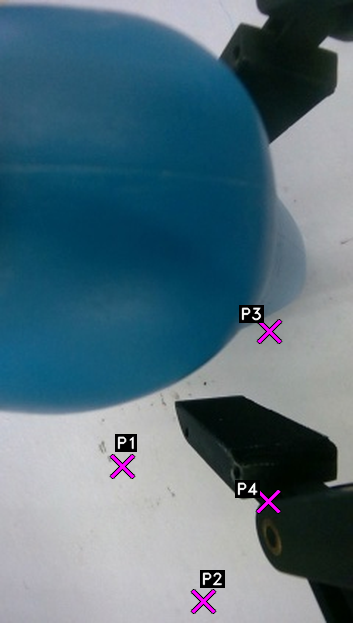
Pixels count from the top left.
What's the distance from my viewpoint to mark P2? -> I'd estimate 21.3 cm.
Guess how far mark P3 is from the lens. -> It's 18.4 cm away.
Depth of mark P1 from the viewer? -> About 22.9 cm from the camera.
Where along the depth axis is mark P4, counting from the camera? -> It's roughly 6.6 cm from the lens.
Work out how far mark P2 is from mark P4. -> ~21.4 cm
